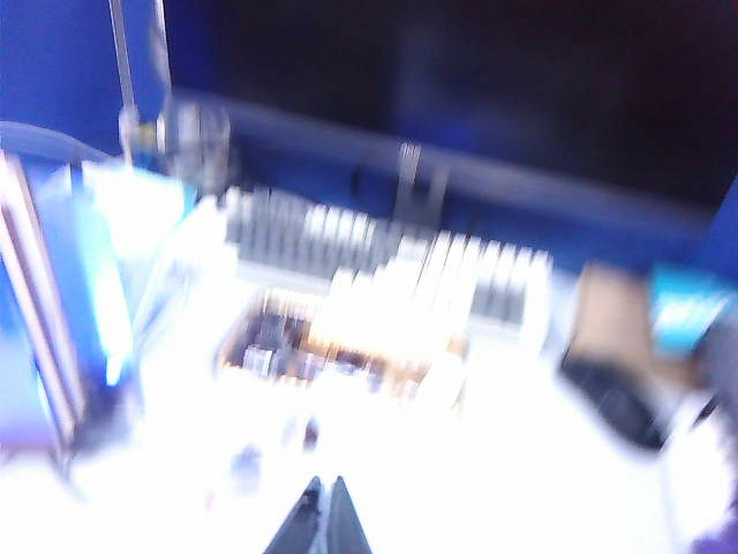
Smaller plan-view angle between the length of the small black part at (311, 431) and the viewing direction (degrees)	2
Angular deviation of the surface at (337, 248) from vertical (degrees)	79
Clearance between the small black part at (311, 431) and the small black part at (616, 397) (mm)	261
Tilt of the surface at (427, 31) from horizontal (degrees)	90
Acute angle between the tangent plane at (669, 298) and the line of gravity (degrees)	83
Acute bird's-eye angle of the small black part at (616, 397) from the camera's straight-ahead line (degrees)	27
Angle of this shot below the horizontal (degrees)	33
